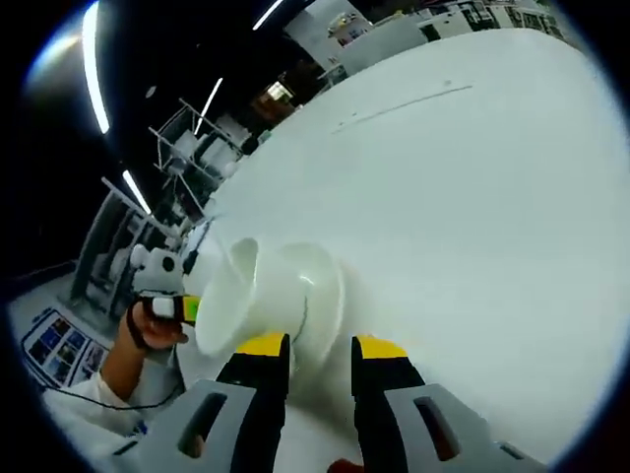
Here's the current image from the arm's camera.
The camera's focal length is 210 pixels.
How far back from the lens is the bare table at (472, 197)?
125 millimetres
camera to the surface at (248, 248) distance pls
163 millimetres
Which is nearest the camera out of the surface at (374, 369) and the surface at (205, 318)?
the surface at (374, 369)
